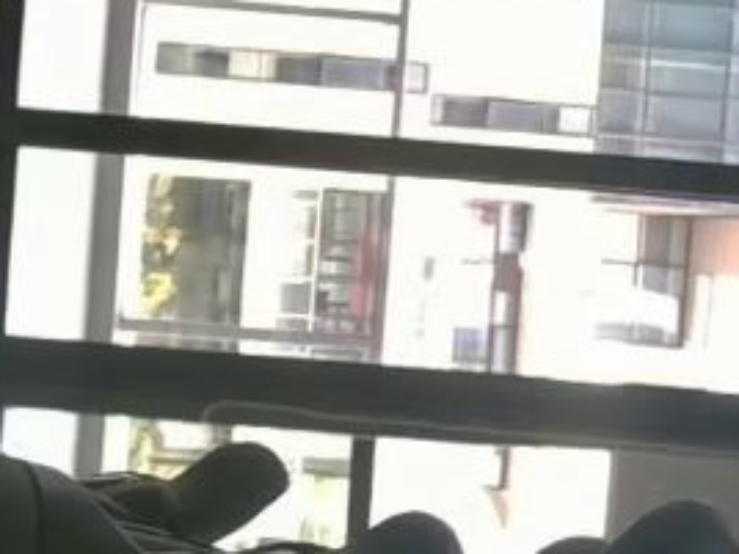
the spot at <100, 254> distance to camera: 9 ft.
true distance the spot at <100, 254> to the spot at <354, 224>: 2 ft.
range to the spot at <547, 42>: 8 ft.
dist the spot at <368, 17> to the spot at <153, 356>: 3 ft.
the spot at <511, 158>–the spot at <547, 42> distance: 1 ft.
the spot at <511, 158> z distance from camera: 8 ft.
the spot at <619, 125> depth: 8 ft.
